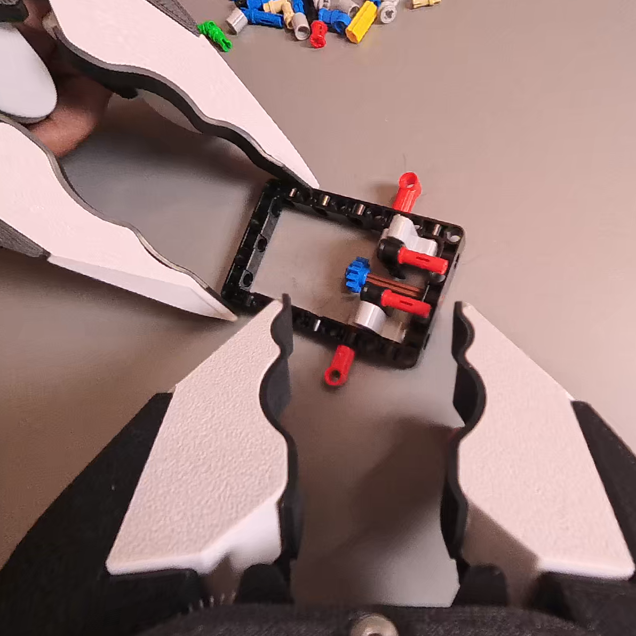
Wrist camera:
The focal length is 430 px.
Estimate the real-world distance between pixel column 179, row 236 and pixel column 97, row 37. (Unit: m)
It comes to 0.080 m.

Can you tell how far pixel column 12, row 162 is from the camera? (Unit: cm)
Around 14.8 cm.

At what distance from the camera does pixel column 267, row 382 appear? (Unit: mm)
It's about 98 mm away.

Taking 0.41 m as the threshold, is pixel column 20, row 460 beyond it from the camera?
No.

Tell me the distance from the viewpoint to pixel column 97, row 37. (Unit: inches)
I'd say 5.9 in.

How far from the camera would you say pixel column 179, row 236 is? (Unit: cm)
Estimated at 21.3 cm.

